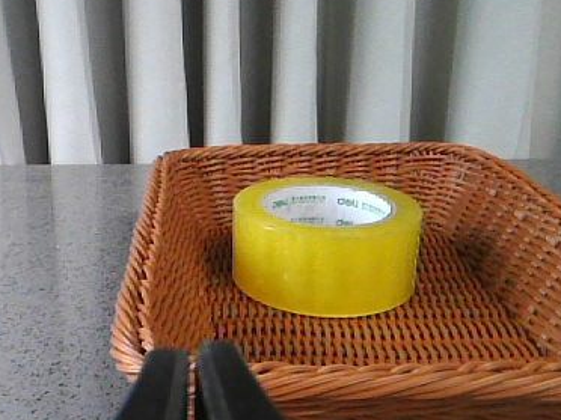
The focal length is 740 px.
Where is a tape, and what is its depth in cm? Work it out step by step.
Pixel: (326, 246)
Edges: (232, 246), (416, 246)
Size in the image = 416 - 232 = 184 px
Physical size: about 10.6 cm
Distance from the camera = focal length * physical size / size in the image = 740 * 10.6 / 184 = 42.6 cm
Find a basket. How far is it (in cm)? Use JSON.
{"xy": [527, 371], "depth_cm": 25.7}
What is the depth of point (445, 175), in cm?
54.8
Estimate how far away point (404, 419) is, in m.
0.270
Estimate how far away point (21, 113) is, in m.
0.784
